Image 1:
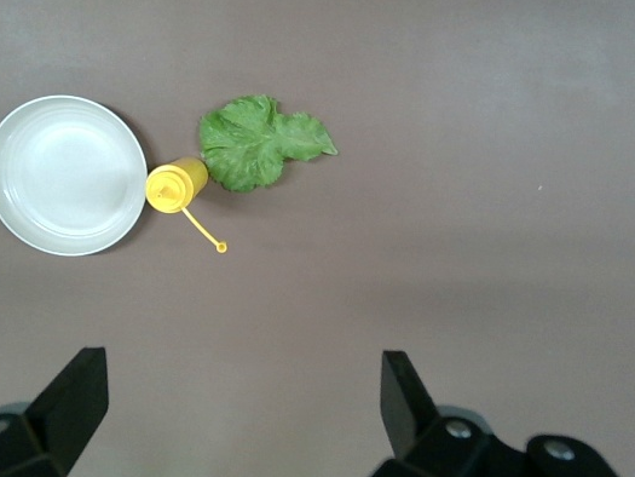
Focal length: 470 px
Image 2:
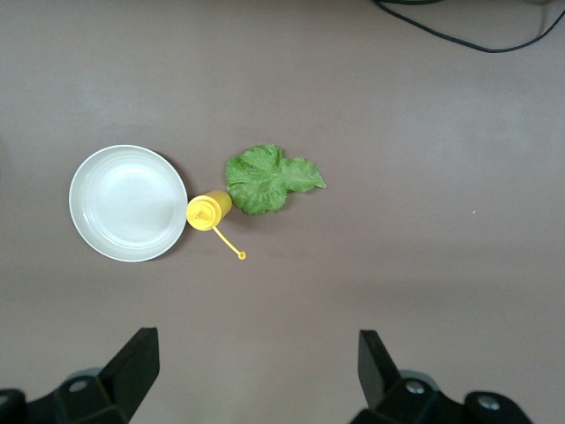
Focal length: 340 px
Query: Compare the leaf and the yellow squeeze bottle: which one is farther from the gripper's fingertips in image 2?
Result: the leaf
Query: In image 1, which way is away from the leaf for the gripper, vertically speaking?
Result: down
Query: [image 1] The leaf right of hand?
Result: no
